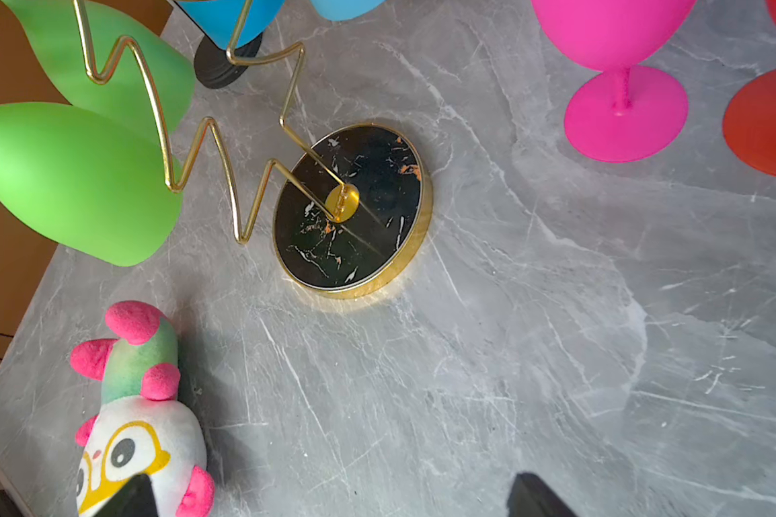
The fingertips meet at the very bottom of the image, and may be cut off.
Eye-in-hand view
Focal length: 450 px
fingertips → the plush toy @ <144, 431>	32.5 cm
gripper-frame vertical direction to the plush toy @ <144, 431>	down
